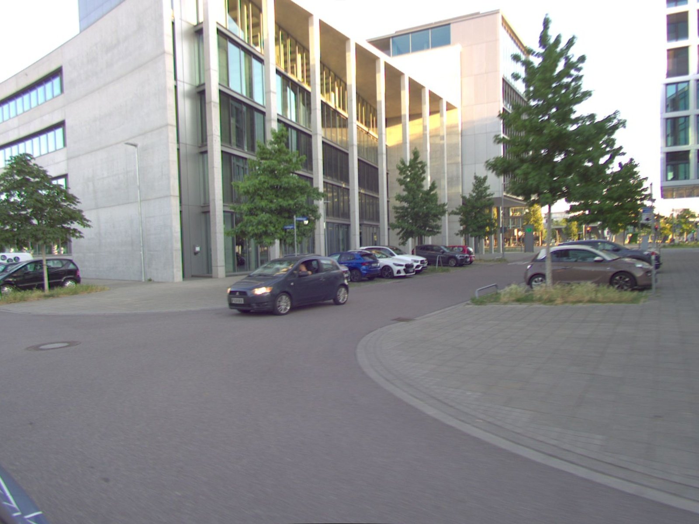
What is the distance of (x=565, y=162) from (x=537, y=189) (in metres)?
0.93

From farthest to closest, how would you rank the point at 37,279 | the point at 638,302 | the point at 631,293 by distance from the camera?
the point at 37,279 → the point at 631,293 → the point at 638,302

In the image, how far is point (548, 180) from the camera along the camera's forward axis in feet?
37.1

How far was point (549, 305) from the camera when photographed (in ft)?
35.5

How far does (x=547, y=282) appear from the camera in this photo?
46.3 ft

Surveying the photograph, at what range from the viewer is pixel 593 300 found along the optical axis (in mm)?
10835

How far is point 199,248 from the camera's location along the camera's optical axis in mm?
25796

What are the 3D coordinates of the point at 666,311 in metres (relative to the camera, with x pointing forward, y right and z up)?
(8.74, 6.28, -0.94)

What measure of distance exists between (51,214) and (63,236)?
3.08 ft

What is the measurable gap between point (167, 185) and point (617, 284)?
19.7 meters

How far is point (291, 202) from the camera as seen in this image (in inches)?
674

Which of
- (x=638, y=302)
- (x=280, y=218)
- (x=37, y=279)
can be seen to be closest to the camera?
(x=638, y=302)

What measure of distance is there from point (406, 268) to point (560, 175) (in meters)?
11.4

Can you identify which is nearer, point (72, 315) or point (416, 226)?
point (72, 315)

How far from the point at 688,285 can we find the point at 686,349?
365 inches

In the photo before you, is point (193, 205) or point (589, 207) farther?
point (193, 205)

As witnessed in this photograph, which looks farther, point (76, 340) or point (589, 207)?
point (589, 207)

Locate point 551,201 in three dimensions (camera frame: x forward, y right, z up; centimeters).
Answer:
(1113, 512, 151)

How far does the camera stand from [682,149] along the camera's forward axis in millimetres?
44635

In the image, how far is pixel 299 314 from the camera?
11.4 metres

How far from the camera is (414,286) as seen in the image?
1853 cm

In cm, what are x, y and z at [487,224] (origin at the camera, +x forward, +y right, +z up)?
(3825, 1208, 318)

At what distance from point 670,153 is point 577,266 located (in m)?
42.3
